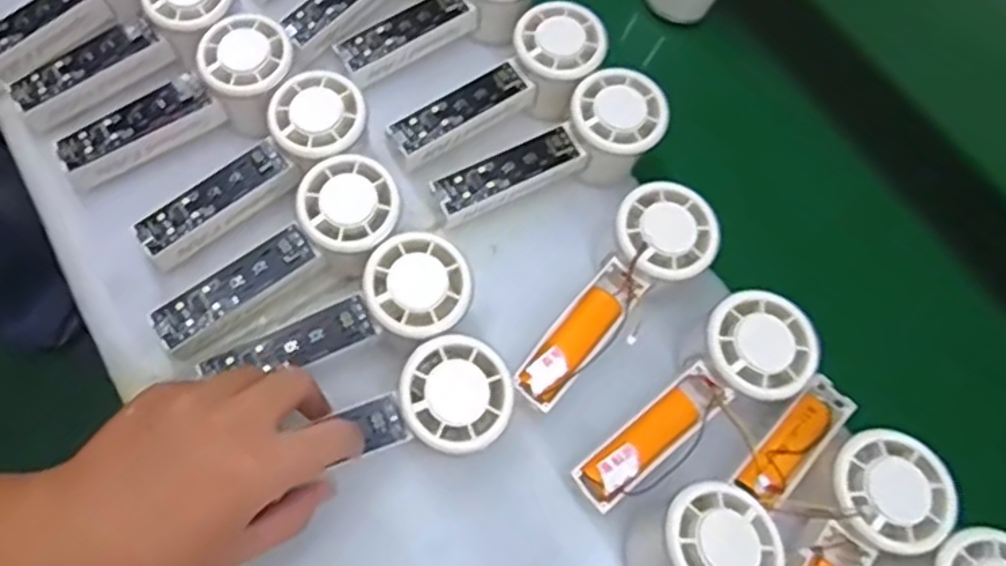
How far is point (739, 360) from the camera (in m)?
0.398
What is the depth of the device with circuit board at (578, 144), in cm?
48.1
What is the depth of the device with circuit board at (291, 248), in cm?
43.4
